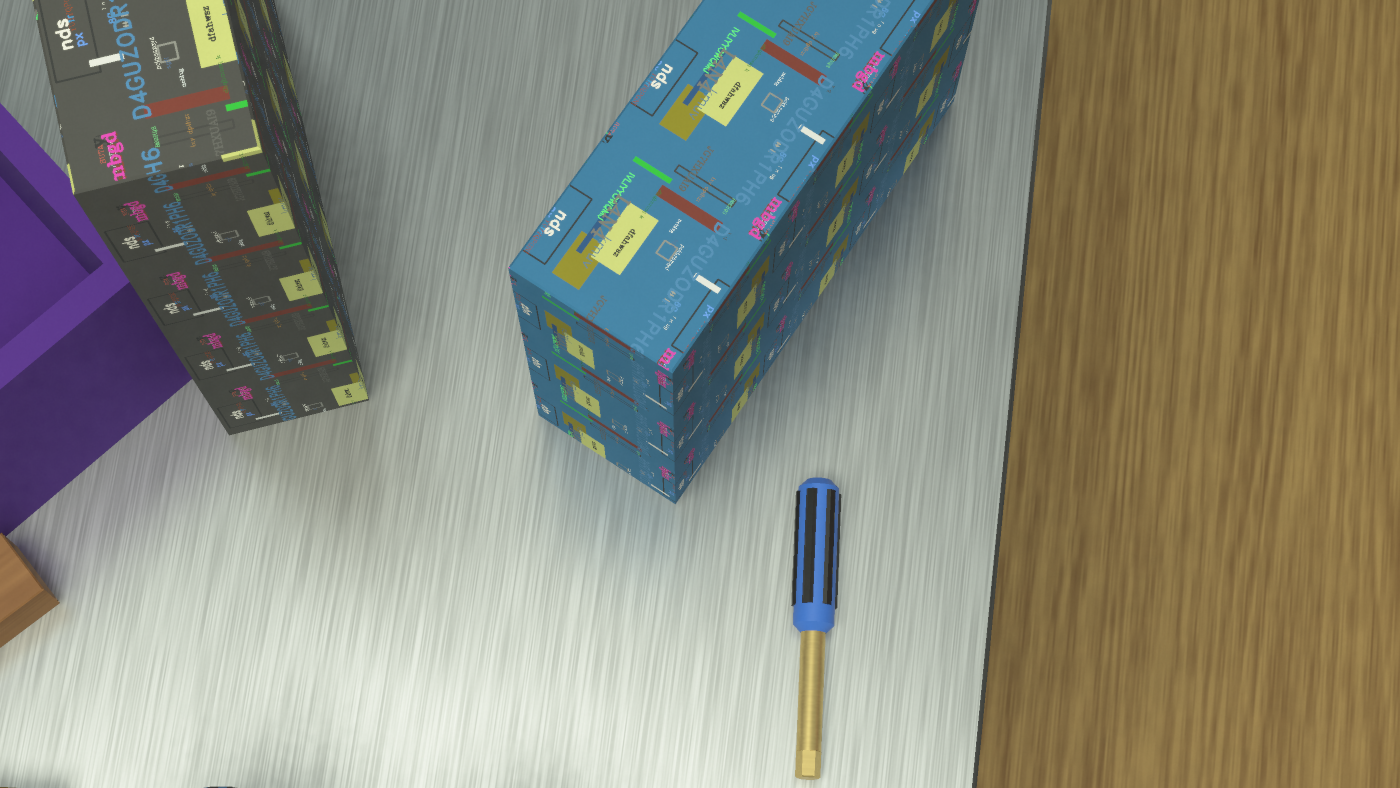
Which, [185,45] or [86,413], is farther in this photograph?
[86,413]

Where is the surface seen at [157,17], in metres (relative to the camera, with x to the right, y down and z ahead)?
(-0.161, -0.112, 0.778)

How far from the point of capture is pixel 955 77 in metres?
1.027

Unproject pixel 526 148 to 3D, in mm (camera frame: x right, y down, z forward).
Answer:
(-70, -99, 1056)

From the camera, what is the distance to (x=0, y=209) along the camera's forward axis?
1.045 m

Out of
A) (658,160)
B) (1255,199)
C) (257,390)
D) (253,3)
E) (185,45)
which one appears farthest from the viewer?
(1255,199)

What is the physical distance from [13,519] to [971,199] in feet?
1.298

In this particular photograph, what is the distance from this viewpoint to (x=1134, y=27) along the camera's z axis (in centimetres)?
201.5

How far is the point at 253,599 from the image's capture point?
1.004 metres

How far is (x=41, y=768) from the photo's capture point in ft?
3.235

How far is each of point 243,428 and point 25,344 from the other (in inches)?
5.04

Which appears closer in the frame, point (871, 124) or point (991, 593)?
point (871, 124)

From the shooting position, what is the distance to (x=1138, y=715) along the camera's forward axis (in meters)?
1.867

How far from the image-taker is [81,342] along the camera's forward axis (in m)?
0.923

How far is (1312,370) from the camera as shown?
1.939m

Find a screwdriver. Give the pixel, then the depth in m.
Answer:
[814, 609], 0.987 m

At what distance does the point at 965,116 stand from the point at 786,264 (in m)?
0.173

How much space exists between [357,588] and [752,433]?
0.538 ft
